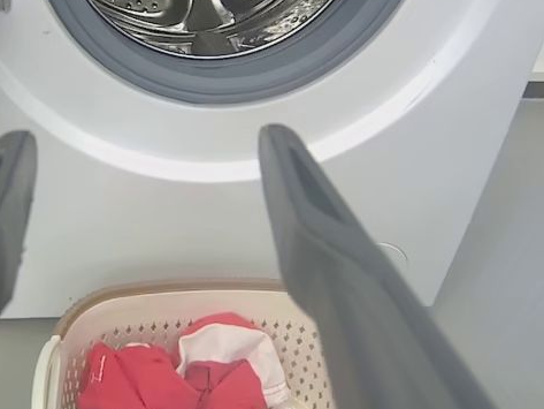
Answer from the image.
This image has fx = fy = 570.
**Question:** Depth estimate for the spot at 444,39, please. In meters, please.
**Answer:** 0.543 meters or so.

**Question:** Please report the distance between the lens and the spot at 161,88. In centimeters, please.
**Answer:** Its depth is about 51.3 centimeters.

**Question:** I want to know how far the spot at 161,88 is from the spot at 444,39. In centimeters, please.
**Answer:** Straight line: 27.1 centimeters.

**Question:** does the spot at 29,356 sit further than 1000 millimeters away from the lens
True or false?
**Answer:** False

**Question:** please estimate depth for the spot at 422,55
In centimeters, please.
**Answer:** 55.1 centimeters, roughly.

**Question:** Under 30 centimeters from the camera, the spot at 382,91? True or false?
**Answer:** False

